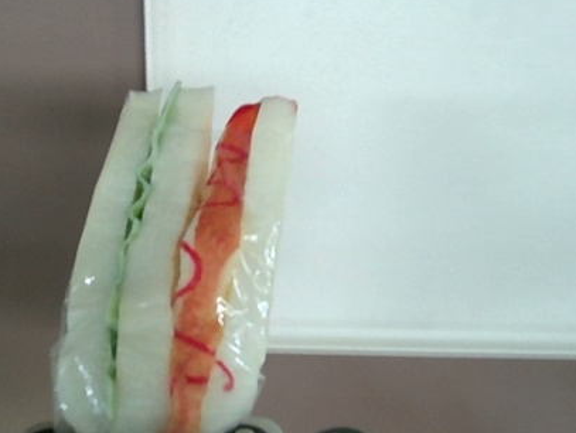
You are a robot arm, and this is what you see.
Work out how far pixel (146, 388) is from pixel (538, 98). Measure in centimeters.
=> The distance is about 32.1 cm.
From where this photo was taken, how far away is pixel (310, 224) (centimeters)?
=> Pixel (310, 224) sits about 37.1 cm away.
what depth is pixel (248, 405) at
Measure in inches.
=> Roughly 4.8 in from the viewpoint.
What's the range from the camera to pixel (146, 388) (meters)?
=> The camera is 0.111 m from pixel (146, 388).
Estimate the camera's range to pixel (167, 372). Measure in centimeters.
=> Pixel (167, 372) sits about 11.3 cm away.
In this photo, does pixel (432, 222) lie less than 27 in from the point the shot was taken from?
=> Yep.
